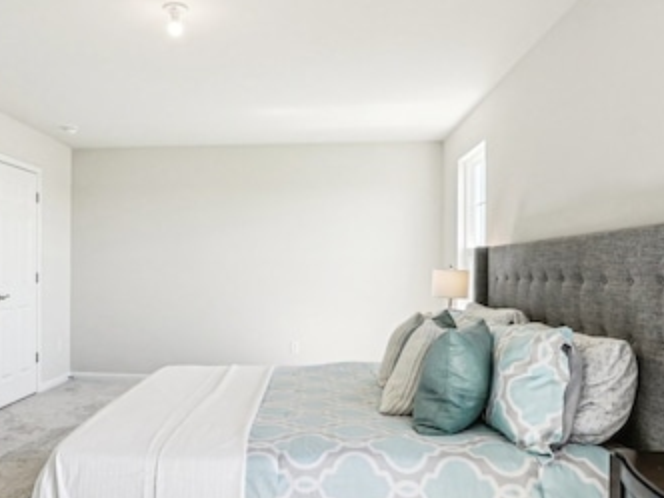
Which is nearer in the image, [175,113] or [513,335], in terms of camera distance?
[513,335]

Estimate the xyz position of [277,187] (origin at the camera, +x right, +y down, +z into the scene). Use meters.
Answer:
(-0.59, -0.62, 5.84)

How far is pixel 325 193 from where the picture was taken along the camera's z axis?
5.84 m

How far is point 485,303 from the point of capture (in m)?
4.04

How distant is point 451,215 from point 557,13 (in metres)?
2.60

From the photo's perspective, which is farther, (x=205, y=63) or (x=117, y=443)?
(x=205, y=63)

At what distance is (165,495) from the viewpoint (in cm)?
178

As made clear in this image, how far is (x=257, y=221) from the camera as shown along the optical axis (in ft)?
19.1

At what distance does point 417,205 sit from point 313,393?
341 centimetres

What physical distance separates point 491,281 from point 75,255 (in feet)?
13.8

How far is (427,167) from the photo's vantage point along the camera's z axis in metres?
5.86

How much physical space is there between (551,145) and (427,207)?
2.64 m

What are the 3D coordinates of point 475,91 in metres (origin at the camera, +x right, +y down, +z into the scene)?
(0.98, -1.11, 4.30)

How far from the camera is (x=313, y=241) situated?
5.82m

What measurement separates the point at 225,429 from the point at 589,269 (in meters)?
1.62

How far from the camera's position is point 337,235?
582 centimetres

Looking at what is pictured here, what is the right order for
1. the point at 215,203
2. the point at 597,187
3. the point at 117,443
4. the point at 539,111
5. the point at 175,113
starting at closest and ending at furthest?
the point at 117,443, the point at 597,187, the point at 539,111, the point at 175,113, the point at 215,203

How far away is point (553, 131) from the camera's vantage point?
320cm

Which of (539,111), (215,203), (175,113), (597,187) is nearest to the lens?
(597,187)

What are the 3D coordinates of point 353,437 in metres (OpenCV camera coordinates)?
(0.06, 0.66, 2.01)

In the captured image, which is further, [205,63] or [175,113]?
[175,113]

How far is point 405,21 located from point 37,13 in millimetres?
1868

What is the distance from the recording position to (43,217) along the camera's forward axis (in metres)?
5.22
